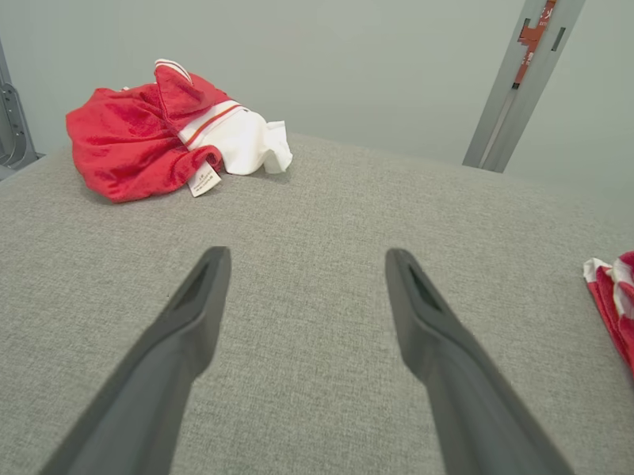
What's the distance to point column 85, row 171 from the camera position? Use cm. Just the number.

28

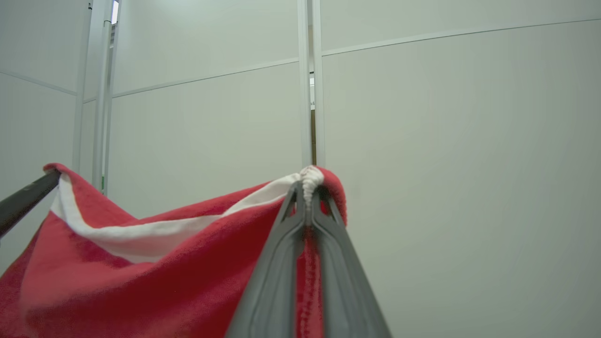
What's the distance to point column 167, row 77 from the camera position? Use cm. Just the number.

100

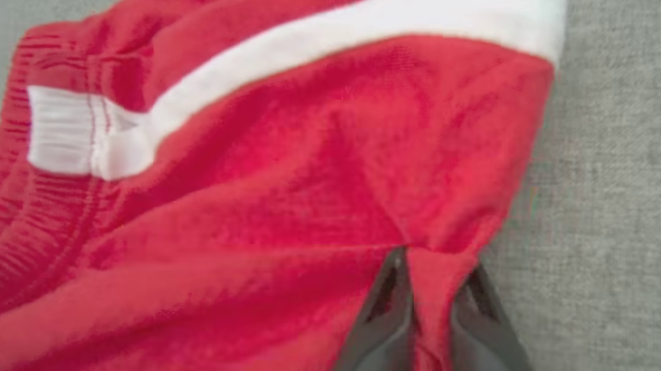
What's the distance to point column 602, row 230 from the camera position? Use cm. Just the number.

9

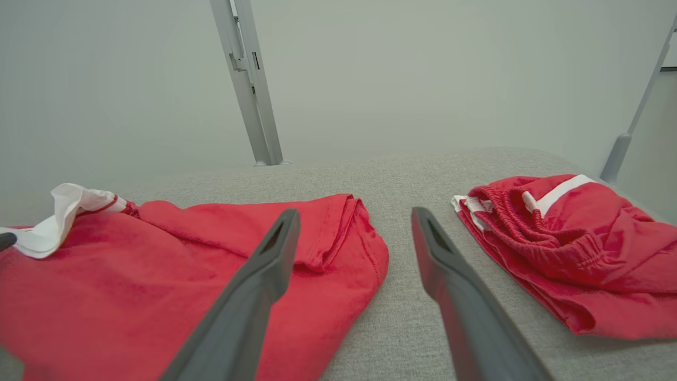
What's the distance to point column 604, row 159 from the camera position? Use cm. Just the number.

76

